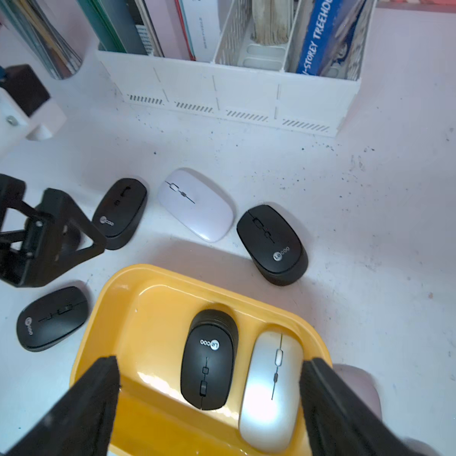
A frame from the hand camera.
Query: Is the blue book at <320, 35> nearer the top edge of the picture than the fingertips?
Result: yes
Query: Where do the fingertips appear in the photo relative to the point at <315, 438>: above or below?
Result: above
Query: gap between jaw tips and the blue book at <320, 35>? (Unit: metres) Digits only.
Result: 0.32
